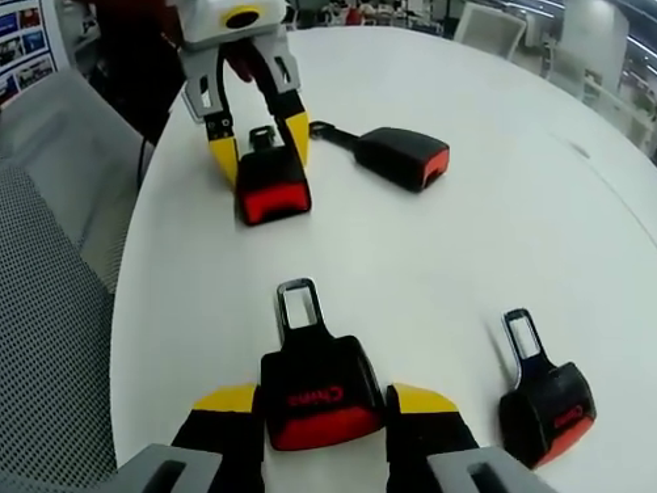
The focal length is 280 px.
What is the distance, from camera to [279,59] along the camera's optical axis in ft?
0.658

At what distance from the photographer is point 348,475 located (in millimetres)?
91

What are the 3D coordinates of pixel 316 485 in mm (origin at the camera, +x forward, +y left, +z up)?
(88, 4, -104)

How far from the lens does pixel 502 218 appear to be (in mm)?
188

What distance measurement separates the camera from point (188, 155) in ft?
0.912

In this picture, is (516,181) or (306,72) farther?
(306,72)

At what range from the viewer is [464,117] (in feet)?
1.032

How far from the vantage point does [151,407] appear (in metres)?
0.109

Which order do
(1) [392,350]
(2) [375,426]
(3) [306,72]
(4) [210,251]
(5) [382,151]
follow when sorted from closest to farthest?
1. (2) [375,426]
2. (1) [392,350]
3. (4) [210,251]
4. (5) [382,151]
5. (3) [306,72]

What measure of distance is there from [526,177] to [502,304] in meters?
0.167

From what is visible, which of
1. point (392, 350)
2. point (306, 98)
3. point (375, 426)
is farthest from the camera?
point (306, 98)

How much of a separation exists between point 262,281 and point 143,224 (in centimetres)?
13.8

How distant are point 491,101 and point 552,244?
0.344 metres

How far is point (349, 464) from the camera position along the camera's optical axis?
94 millimetres

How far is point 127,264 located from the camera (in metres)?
0.177

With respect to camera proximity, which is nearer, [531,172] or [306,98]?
[531,172]

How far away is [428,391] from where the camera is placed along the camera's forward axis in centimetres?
9.4

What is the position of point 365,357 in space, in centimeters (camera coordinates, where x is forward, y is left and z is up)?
(11.6, -1.7, -4.9)

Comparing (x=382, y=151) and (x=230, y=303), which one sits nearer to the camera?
(x=230, y=303)

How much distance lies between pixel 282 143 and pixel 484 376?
26.6 centimetres

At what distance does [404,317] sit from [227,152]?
182 mm

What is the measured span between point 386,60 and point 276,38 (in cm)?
47.8

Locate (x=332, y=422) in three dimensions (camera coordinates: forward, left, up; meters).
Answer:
(0.092, -0.002, -0.068)
